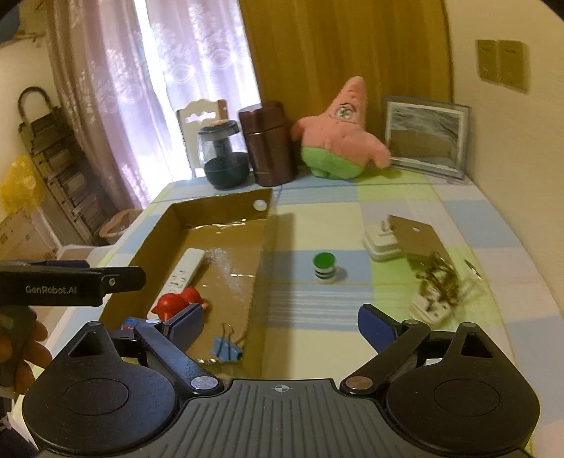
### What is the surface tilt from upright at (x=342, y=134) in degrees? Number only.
36

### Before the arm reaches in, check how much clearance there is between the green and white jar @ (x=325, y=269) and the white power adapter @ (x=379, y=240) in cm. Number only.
5.8

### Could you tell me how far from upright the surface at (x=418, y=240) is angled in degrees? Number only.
71

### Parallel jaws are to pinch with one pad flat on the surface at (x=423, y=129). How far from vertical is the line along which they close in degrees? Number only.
74

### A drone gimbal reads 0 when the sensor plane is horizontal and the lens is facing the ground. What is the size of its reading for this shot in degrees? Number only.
55

